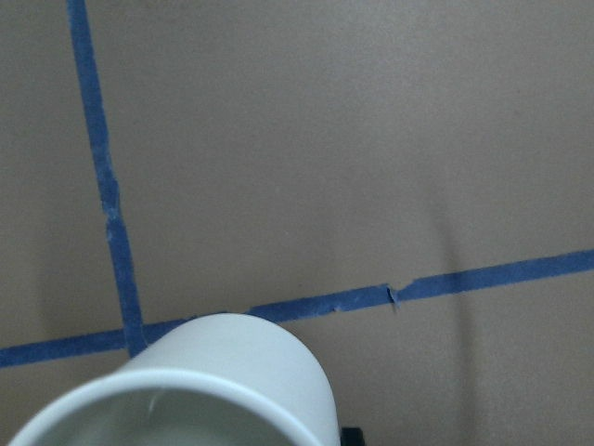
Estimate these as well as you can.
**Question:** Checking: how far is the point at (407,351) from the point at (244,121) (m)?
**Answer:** approximately 0.134 m

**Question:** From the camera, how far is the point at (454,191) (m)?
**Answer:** approximately 0.203 m

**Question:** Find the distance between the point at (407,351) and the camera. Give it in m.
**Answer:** approximately 0.203 m

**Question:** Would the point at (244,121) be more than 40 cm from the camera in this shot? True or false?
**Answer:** false

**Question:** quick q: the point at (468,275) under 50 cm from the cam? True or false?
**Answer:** true

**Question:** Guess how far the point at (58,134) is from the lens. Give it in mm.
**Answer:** approximately 208 mm

